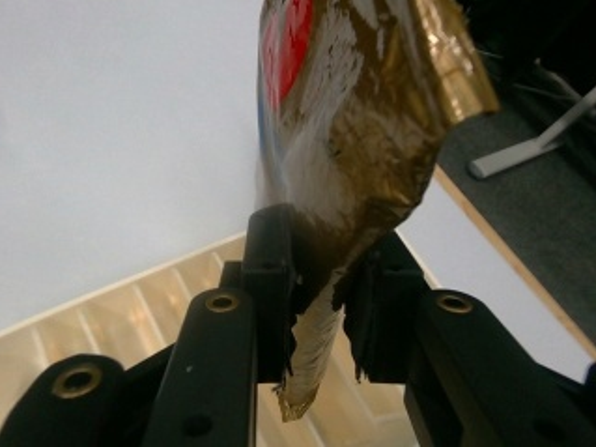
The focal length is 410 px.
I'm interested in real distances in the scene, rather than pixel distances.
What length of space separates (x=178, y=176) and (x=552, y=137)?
162.1cm

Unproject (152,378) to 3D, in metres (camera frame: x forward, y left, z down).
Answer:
(0.066, 0.024, 0.026)

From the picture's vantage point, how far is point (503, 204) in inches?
56.65

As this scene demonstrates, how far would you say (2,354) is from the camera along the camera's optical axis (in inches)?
8.89

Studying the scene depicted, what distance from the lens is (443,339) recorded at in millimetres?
65

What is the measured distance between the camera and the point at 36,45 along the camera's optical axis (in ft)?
1.17

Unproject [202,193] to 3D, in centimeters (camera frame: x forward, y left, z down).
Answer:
(32.5, 7.7, -2.4)

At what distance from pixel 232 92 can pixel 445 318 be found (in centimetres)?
36.5

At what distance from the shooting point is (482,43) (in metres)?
1.87

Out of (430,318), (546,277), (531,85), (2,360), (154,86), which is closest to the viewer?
(430,318)

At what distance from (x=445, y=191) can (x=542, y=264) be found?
1146mm

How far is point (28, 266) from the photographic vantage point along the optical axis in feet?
0.85

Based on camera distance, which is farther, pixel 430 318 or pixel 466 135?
pixel 466 135

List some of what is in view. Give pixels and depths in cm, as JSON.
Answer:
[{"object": "golden packet", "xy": [355, 118], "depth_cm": 6.2}]

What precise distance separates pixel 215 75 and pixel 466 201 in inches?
11.21

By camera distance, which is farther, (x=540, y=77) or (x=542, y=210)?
(x=540, y=77)

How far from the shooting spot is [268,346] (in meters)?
0.08

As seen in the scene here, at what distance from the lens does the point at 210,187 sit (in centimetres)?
32.9
